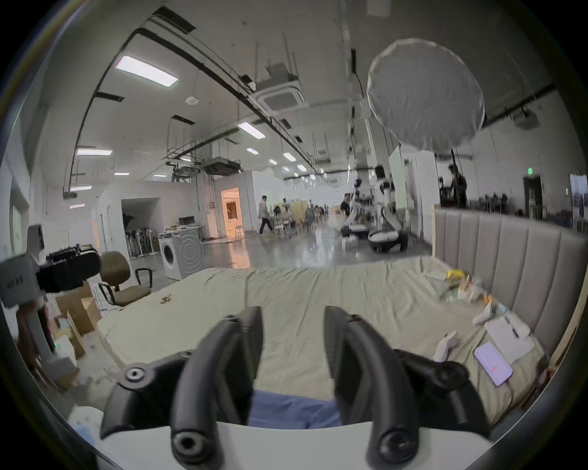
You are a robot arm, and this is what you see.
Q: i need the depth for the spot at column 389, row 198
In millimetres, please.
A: 2607 mm.
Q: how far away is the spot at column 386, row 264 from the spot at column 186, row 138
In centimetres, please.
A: 919.0 cm.
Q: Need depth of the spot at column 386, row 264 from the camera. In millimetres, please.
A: 1059 mm.
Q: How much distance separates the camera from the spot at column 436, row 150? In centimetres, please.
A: 89.1 cm.
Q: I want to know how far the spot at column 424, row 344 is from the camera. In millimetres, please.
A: 360 mm.
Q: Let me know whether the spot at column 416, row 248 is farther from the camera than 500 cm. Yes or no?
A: No.
